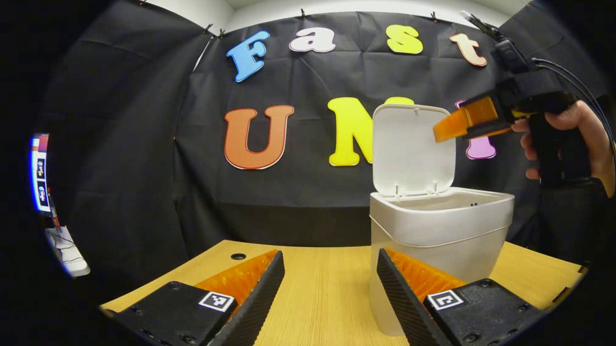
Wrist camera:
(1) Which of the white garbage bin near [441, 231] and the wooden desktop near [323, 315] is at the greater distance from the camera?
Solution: wooden desktop
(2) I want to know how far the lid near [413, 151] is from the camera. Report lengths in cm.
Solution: 32.7
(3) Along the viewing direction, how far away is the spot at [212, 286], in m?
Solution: 0.083
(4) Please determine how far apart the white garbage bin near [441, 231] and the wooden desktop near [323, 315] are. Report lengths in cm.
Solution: 29.4
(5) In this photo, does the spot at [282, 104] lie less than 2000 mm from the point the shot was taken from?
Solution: yes
